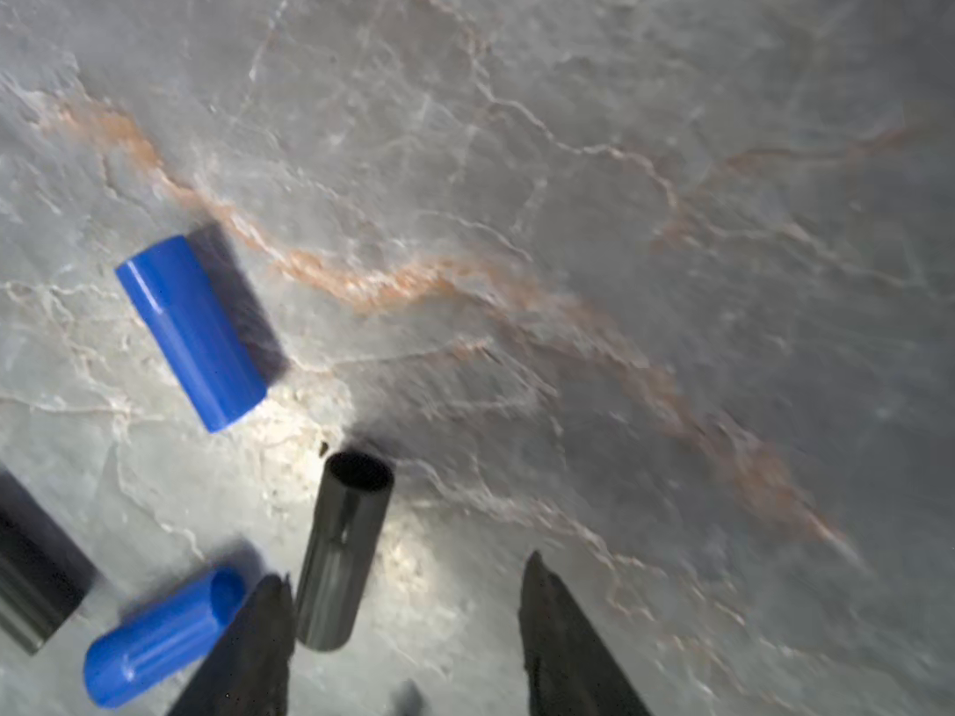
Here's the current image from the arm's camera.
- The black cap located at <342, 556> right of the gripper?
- no
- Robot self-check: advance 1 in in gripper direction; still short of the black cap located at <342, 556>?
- no
